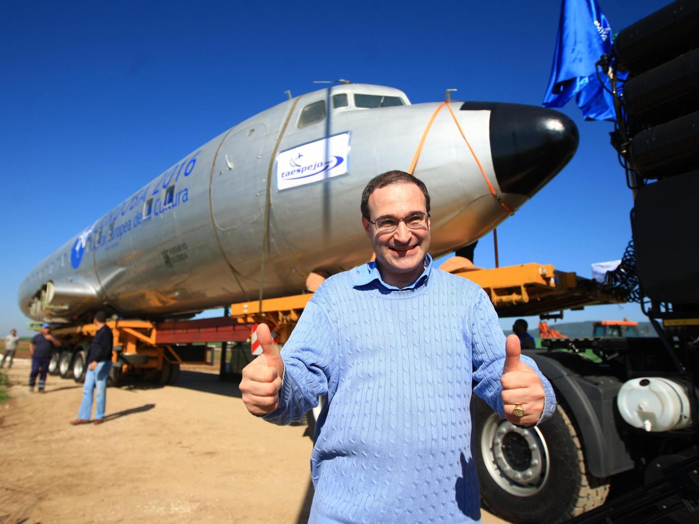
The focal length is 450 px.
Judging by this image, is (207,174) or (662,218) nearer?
(662,218)

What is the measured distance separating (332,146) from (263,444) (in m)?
4.04

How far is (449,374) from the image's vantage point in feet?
4.80

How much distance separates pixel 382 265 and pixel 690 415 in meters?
2.63

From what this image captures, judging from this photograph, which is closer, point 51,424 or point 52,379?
point 51,424

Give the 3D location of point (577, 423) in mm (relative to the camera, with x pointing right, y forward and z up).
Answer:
(1624, 3274, -1150)

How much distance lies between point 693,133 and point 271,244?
4.41m

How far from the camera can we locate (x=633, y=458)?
331 centimetres

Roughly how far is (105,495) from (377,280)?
403 cm

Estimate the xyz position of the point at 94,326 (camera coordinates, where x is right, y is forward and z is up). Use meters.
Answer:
(-6.25, 10.82, -1.57)

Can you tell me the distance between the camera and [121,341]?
10.4 meters

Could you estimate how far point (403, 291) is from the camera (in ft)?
5.17

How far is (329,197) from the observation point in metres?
5.24

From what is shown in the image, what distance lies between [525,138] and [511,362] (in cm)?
351

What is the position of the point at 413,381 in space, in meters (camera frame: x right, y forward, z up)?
(0.20, 1.43, -0.38)

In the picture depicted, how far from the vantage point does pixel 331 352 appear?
1.53 m

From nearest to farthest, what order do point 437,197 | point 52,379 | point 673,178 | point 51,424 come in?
point 673,178, point 437,197, point 51,424, point 52,379

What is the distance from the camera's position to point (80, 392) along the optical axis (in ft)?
34.4

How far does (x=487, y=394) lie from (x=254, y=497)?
3396mm

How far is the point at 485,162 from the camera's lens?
442 centimetres

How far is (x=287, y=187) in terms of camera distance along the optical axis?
5585 millimetres

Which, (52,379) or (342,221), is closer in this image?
(342,221)

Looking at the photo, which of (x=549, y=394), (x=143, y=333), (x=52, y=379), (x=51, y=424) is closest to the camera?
(x=549, y=394)
